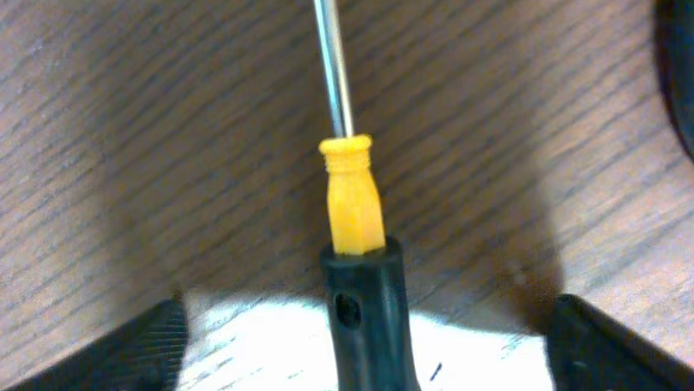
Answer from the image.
range to the surface at 362,83	0.09 m
the surface at 479,157 depth estimate	0.09 m
the surface at 25,374 depth estimate	0.10 m
distance camera to the surface at 1,339	0.10 m
true distance the surface at 479,157 to the surface at 1,339	0.13 m
the surface at 681,308 depth	0.10 m
the surface at 386,116 depth (from camera)	0.09 m
distance from the surface at 681,308 to the surface at 25,374	0.17 m
